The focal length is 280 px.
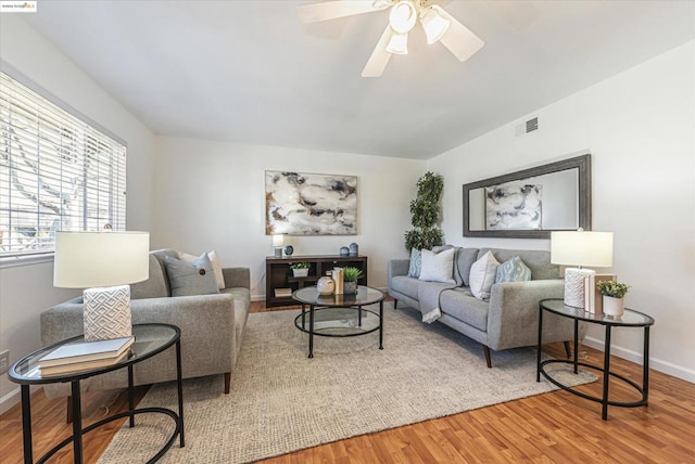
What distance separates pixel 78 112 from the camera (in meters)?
2.29

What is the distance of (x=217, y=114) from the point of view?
3.17 meters

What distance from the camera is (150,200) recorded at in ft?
12.3

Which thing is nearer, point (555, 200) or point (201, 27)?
point (201, 27)

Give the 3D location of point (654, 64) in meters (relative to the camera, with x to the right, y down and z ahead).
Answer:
(2.37, -1.30, 2.18)

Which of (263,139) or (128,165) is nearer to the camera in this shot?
(128,165)

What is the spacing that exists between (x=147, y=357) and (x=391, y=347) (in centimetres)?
193

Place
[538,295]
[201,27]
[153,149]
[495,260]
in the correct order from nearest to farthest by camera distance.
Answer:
[201,27] → [538,295] → [495,260] → [153,149]

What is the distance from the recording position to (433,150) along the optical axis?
4547 millimetres

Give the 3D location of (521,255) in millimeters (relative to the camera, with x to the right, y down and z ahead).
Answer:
(1728, 231, 2797)

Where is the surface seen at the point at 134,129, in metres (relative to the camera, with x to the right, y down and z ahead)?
(-2.47, -1.19, 3.26)

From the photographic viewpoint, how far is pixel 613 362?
7.56 feet

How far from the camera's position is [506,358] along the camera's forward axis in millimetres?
2377

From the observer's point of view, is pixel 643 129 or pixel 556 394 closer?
pixel 556 394

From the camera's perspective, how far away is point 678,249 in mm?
2068

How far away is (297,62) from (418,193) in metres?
3.17

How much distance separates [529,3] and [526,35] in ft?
0.99

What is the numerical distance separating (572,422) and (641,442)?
0.27 metres

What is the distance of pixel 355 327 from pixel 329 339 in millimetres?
301

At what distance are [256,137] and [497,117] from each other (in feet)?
10.1

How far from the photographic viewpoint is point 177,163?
3.98 metres

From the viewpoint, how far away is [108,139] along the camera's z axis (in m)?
2.77

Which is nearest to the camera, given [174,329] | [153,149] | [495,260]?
[174,329]
